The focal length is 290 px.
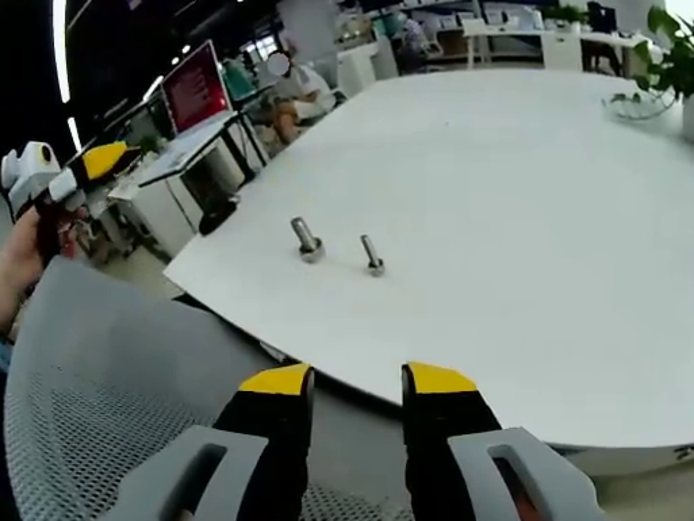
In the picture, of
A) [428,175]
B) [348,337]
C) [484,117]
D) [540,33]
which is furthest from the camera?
[540,33]

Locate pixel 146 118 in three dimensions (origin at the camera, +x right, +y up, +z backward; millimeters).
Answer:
(-3361, 2303, -3477)

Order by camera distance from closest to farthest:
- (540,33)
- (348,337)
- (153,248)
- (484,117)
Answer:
1. (348,337)
2. (484,117)
3. (540,33)
4. (153,248)

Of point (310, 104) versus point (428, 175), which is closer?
point (428, 175)

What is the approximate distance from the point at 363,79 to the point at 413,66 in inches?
36.65

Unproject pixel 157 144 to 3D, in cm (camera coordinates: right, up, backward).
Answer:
(-214.1, 127.0, -251.5)

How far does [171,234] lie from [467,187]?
2460 mm

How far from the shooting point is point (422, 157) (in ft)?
1.72

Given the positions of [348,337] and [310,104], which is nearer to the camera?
[348,337]

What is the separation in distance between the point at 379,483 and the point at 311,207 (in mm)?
458

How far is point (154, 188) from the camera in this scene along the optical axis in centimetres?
191.0

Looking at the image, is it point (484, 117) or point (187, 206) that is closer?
point (484, 117)

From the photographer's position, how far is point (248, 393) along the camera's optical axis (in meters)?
0.09

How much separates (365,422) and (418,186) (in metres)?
0.37

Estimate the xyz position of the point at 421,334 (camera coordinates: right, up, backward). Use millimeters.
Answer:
(77, -78, -285)

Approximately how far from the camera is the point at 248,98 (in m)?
1.72

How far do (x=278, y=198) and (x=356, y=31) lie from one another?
4310 mm

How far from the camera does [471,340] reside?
0.847ft

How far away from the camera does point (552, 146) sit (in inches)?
16.02

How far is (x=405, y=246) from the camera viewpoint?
1.242 ft

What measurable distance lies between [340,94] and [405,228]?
236.9 centimetres

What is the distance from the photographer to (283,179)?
2.225 ft

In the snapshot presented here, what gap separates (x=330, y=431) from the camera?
0.803ft
